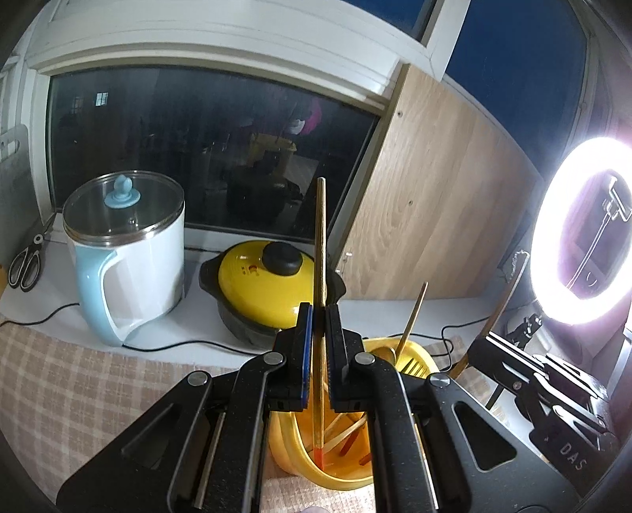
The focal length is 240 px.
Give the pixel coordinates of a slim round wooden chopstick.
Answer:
[320, 252]

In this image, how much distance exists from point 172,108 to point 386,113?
1.079 ft

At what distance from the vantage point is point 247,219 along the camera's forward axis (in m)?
0.453

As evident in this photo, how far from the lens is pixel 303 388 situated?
0.224 feet

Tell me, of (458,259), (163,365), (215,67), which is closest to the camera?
(163,365)

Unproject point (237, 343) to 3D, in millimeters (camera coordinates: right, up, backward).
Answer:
(-106, -126, -300)

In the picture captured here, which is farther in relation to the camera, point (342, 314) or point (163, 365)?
point (342, 314)

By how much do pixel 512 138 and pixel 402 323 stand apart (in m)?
0.575

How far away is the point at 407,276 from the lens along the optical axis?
47.1 centimetres

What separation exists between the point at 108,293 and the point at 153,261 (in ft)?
0.208

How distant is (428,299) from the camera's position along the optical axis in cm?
54.7

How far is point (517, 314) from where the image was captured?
480 millimetres

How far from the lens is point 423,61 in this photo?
272 millimetres

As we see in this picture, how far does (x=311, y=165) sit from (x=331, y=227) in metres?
0.145

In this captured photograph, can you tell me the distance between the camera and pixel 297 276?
29.7cm

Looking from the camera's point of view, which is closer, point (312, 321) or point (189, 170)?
point (312, 321)

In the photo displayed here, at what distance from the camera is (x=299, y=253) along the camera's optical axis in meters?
0.308

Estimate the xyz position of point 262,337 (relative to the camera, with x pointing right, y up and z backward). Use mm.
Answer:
(-62, -100, -262)
